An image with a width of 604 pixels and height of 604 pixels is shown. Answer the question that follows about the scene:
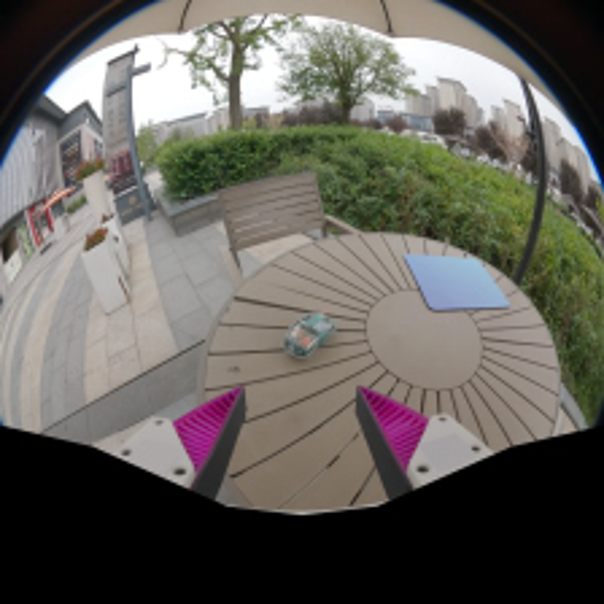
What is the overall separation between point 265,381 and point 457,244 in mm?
1798

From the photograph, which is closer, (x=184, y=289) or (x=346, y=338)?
(x=346, y=338)

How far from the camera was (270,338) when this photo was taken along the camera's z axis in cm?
40.3

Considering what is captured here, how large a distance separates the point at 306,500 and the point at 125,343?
178.1cm

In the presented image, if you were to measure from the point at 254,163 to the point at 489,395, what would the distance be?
360.3cm

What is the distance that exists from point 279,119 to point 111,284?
520.4cm

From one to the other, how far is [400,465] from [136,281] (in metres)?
2.619

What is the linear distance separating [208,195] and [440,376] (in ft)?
10.881

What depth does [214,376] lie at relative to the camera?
1.135ft

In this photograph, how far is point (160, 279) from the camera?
1989 millimetres

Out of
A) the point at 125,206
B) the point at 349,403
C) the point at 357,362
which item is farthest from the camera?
the point at 125,206

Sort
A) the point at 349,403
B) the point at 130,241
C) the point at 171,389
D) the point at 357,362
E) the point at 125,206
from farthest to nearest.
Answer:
the point at 125,206 → the point at 130,241 → the point at 171,389 → the point at 357,362 → the point at 349,403

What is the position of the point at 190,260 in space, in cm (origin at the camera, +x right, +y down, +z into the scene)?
(-114.4, -41.8, 219.2)

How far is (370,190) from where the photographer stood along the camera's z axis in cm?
209.2

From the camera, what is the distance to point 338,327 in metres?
0.414

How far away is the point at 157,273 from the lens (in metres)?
2.063

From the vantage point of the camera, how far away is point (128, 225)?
3.573 meters

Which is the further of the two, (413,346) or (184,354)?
(184,354)

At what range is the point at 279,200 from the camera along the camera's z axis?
1011 millimetres

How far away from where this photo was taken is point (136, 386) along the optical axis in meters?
1.119

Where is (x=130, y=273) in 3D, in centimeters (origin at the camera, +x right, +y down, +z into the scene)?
(-194.1, -31.1, 213.1)

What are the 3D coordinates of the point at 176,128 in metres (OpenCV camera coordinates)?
(-2.749, -3.783, 3.478)
